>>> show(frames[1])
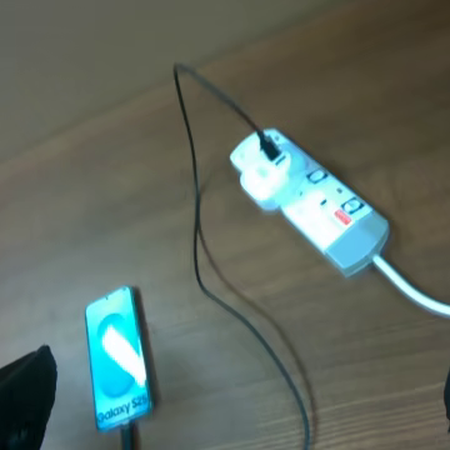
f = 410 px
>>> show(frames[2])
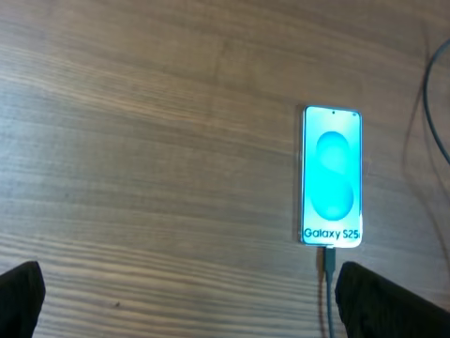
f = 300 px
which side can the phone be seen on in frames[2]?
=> right
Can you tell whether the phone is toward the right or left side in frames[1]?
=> left
